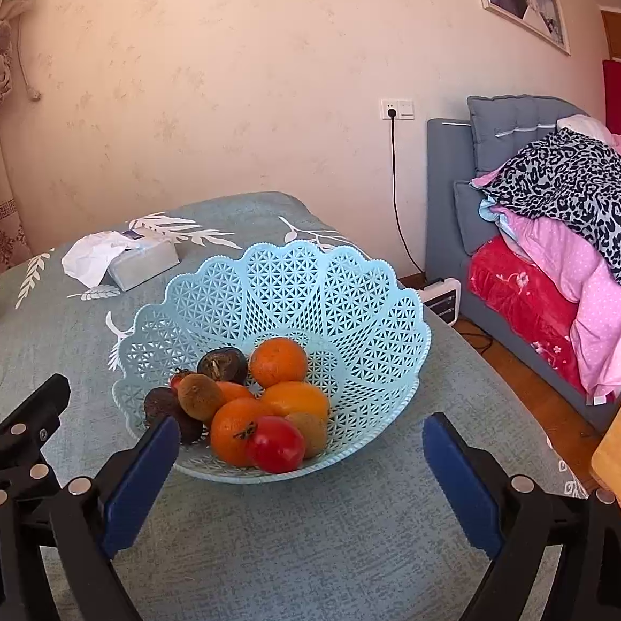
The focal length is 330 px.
**Question:** Which side of the brown kiwi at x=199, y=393 do I nudge, right or left, so it ends up farther from the middle of the image?
**Answer:** Right

**Question:** Which way should the gripper drift, right or left, to bump into the brown kiwi?
**Answer:** Left

